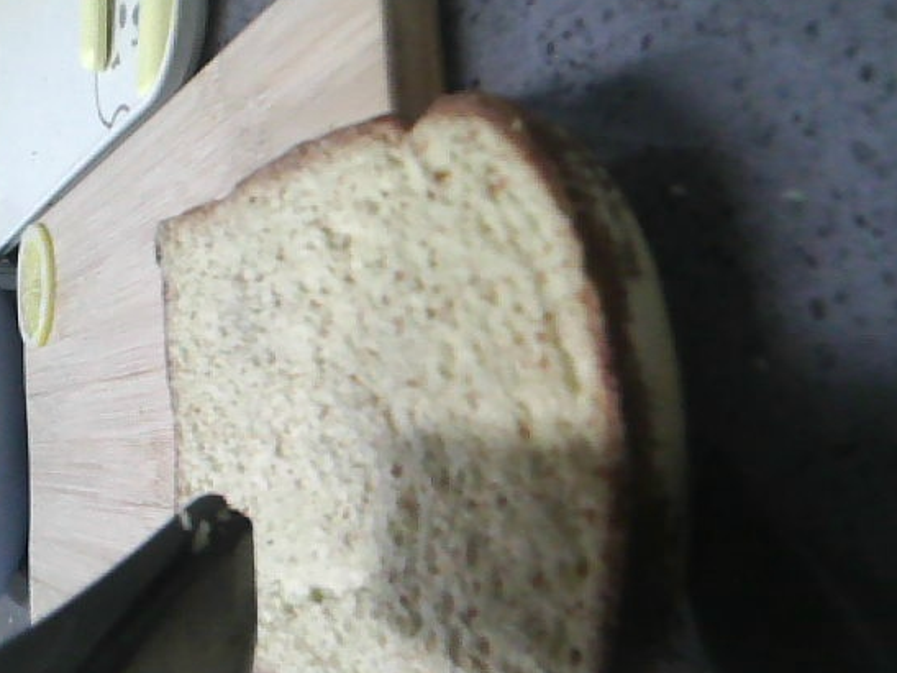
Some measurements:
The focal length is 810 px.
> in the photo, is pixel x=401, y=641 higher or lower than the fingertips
lower
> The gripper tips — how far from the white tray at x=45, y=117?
0.414 meters
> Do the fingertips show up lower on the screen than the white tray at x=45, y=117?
yes
